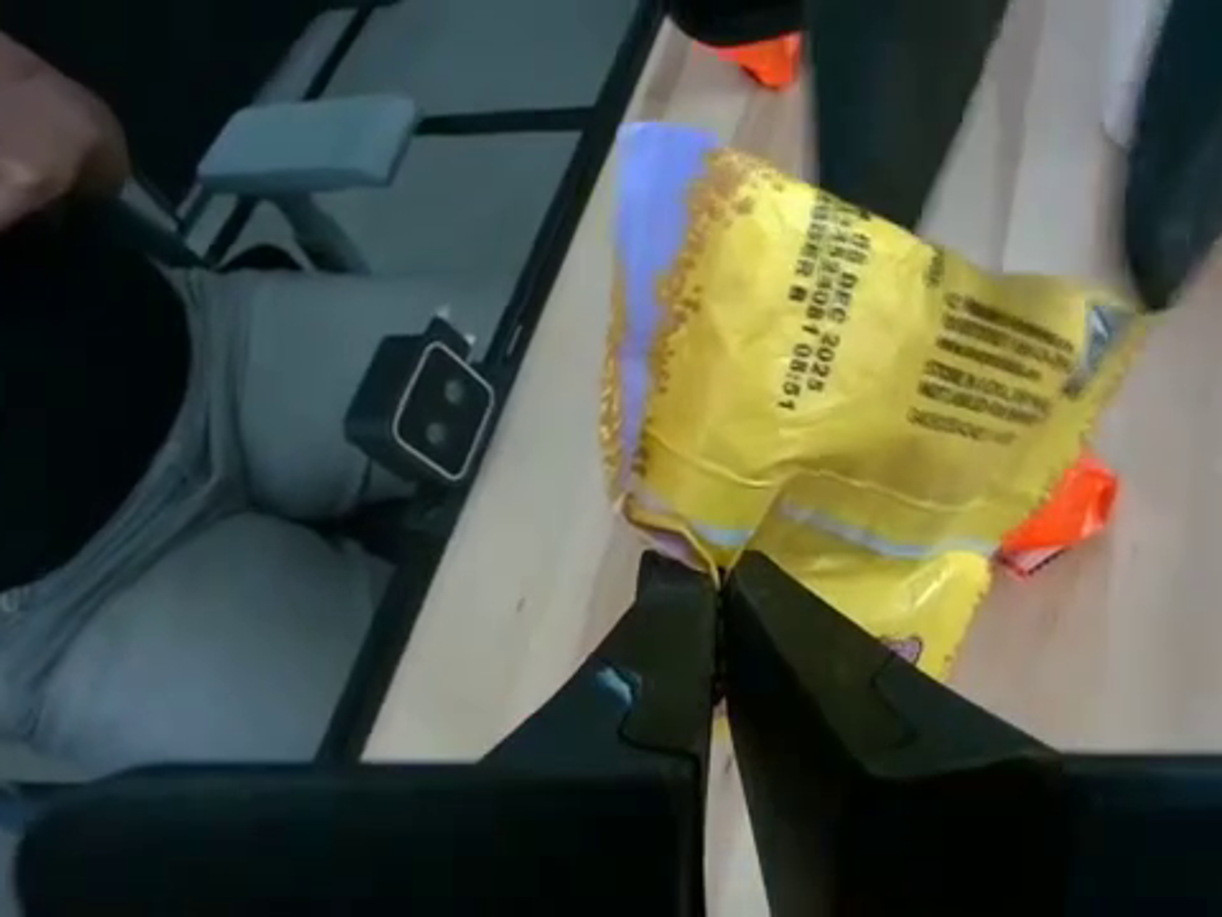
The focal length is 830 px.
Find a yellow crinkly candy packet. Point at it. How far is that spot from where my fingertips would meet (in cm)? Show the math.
Where the fingertips would meet: at (734, 594), depth ≈ 10.9 cm
Yellow crinkly candy packet: at (864, 419), depth ≈ 9.9 cm
Forward = object depth − fingertip depth = 9.9 − 10.9 = -1.0 cm
Right of the fingertips ≈ 1.4 cm
Down from the fingertips ≈ -2.3 cm
Straight-line distance = √(forward² + right² + down²) = √((-1.0)² + 1.4² + (-2.3)²) = 2.9 cm
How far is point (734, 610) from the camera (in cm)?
9.1
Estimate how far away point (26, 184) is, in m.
0.48
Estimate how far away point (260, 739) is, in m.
0.57
